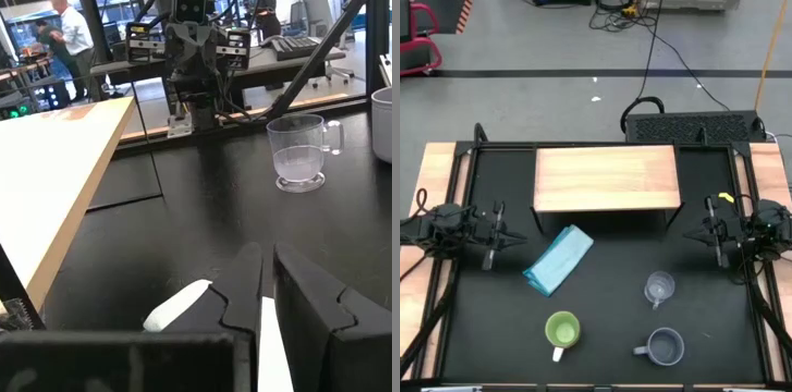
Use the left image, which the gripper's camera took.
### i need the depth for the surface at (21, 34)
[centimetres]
432.1 cm

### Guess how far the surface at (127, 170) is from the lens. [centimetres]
65.7 cm

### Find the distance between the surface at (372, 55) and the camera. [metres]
0.665 m

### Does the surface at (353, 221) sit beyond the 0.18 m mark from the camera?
Yep

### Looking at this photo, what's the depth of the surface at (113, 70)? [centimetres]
118.2 cm

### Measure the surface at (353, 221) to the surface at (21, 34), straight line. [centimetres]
490.1 cm

